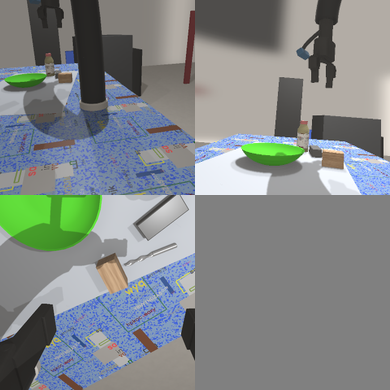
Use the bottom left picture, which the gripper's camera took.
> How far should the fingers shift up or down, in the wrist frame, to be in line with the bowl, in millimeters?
Moving 60 mm up aligns it.
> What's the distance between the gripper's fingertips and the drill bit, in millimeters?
My estimate: 246 mm.
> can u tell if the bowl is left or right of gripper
It's left for the bowl.
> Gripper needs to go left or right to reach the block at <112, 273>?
I'm going with left.
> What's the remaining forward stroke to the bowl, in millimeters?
242 mm along the approach axis.
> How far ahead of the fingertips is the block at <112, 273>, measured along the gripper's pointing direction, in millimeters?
204 mm from the fingertips.
